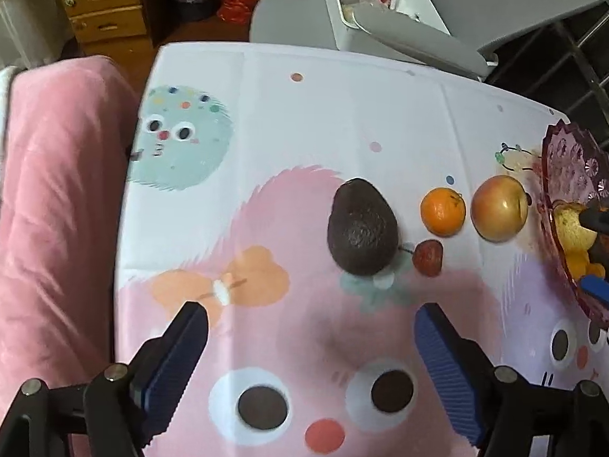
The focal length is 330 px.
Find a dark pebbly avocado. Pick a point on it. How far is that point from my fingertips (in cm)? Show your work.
Where the fingertips would meet: pixel (306, 307), depth ~ 13.1 cm
Dark pebbly avocado: pixel (363, 237), depth ~ 23.2 cm
Forward = object depth - fingertip depth = 23.2 - 13.1 = 10.1 cm
Right of the fingertips ~ 4.1 cm
Down from the fingertips ~ -2.4 cm
Straight-line distance = sqrt(forward**2 + right**2 + down**2) = sqrt(10.1**2 + 4.1**2 + (-2.4)**2) = 11.2 cm
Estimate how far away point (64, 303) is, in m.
0.37
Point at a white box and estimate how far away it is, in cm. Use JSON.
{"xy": [413, 2], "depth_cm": 66.8}
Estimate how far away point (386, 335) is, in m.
0.27
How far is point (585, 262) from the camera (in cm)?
26.4
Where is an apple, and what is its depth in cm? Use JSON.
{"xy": [500, 202], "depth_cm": 26.7}
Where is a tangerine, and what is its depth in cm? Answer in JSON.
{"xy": [442, 206], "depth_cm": 27.6}
